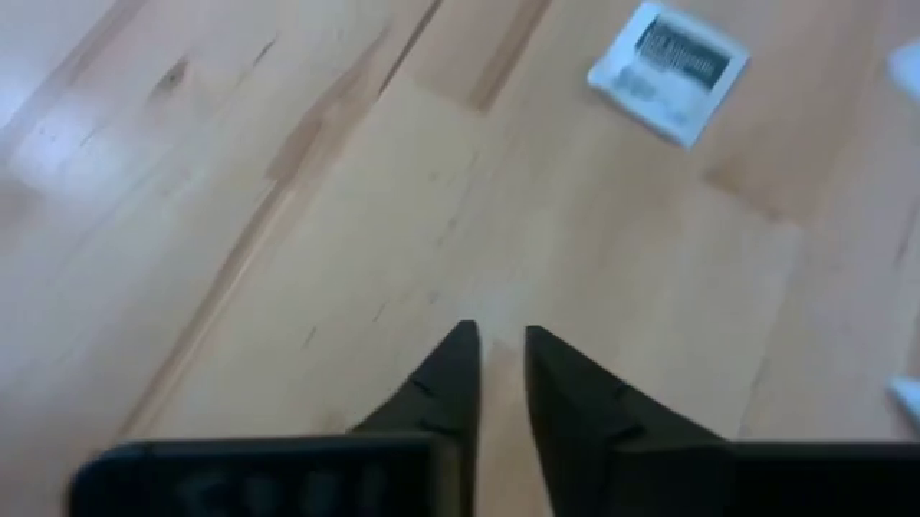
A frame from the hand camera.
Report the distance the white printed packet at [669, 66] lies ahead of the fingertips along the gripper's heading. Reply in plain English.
About 117 mm, forward only.

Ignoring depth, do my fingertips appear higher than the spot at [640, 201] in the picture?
No.

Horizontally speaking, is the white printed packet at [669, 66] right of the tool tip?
yes

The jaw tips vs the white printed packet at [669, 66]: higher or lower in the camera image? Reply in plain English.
In the camera image, the jaw tips appear lower than the white printed packet at [669, 66].

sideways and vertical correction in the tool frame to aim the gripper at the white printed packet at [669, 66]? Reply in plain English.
You'd move 77 mm to the right and 67 mm up.

